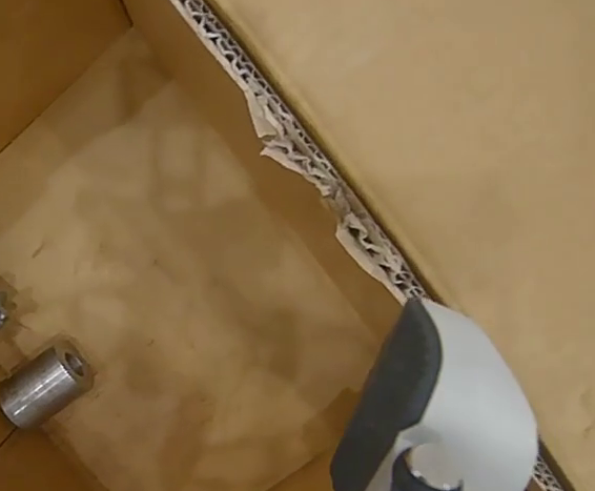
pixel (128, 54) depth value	30cm.
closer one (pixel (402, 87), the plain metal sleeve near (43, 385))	Pixel (402, 87).
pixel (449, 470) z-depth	8cm.
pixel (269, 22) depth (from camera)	15cm.
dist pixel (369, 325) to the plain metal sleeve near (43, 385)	20cm.
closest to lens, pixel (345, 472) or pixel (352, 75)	Pixel (345, 472).
